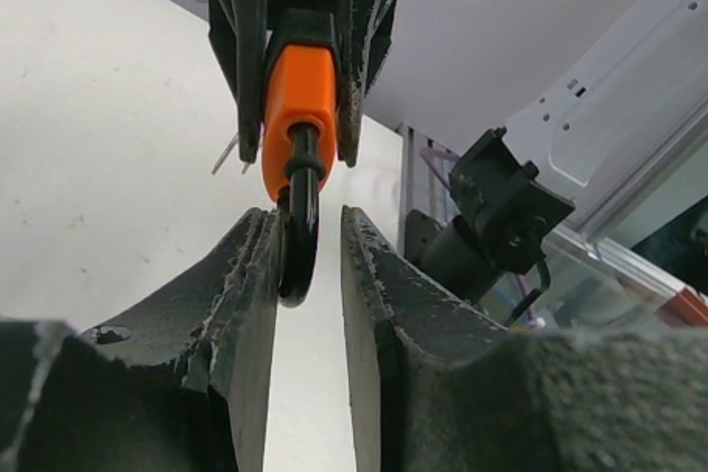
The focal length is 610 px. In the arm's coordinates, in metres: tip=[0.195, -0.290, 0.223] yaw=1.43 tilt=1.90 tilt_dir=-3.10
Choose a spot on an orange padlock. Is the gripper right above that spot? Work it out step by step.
Orange padlock: at (301, 103)
Going straight down, the gripper lands at: (307, 221)
Gap right in the picture ~ -0.011 m
Gap up in the picture ~ 0.023 m
Picture right, in the arm's axes = (cos(yaw), sin(yaw)) = (cos(1.43), sin(1.43)) = (0.140, 0.990)
Picture up, in the arm's axes = (-sin(yaw), cos(yaw)) = (-0.990, 0.140)
Move = gap right * picture right + gap up * picture up = -0.011 * (0.140, 0.990) + 0.023 * (-0.990, 0.140) = (-0.024, -0.008) m
Goal = tip + move = (0.195, -0.290) + (-0.024, -0.008) = (0.171, -0.298) m
Length of the move = sqrt((-0.024)**2 + (-0.008)**2) = 0.025 m
Lined up (within 0.02 m)? 0.025 >= 0.02, so no
